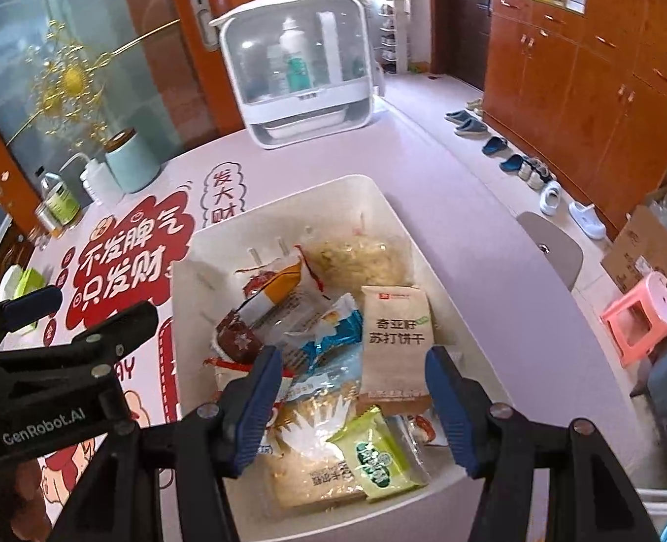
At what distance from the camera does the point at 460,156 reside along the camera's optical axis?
64.23 inches

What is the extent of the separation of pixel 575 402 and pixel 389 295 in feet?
0.802

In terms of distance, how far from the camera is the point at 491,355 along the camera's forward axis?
27.7 cm

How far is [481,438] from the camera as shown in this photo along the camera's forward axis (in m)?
0.064

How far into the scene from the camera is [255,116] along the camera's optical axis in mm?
483

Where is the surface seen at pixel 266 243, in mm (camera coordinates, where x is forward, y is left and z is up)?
(367, 84, 34)

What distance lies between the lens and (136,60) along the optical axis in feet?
1.485

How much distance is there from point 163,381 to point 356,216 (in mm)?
322

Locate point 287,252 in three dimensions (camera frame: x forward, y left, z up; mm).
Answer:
(383, 58, 24)

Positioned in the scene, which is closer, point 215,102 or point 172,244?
point 172,244

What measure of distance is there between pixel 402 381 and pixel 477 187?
34.6 cm

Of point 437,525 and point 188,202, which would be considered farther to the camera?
point 188,202

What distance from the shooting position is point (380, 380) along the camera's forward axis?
213 mm

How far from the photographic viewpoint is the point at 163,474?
0.803ft

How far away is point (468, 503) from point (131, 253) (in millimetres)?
612

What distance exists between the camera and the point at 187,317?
11.67 inches

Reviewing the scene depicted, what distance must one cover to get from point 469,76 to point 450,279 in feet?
9.769

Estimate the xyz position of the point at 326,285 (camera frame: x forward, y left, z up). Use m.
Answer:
(0.324, 0.008, -0.016)

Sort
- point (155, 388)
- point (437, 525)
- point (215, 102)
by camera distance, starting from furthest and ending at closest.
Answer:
point (215, 102), point (155, 388), point (437, 525)

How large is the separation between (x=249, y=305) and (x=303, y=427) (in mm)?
127

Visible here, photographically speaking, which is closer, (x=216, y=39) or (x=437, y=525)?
(x=437, y=525)

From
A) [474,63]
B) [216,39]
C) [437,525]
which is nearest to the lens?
[437,525]

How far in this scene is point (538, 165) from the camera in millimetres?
1386
